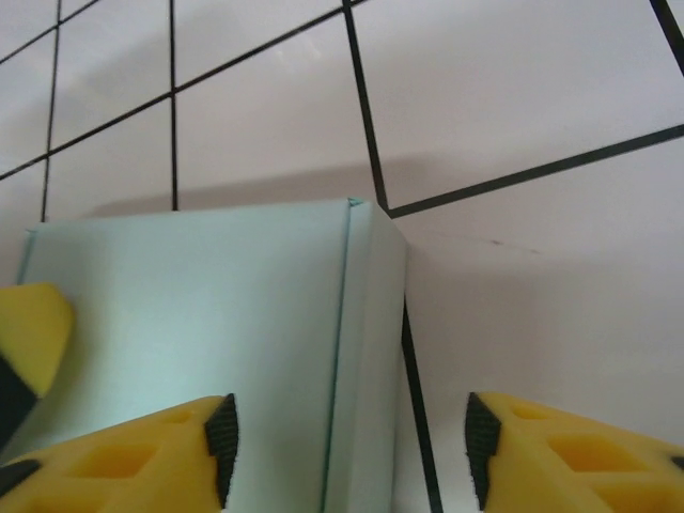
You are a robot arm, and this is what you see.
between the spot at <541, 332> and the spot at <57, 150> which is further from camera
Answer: The spot at <57, 150>.
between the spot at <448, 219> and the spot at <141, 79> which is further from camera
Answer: The spot at <141, 79>.
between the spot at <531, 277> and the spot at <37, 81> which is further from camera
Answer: The spot at <37, 81>.
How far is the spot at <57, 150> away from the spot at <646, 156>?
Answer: ~29.3 centimetres.
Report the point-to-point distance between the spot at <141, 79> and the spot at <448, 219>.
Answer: ~19.2 centimetres.
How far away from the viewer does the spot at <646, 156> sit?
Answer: ~12.4 centimetres.
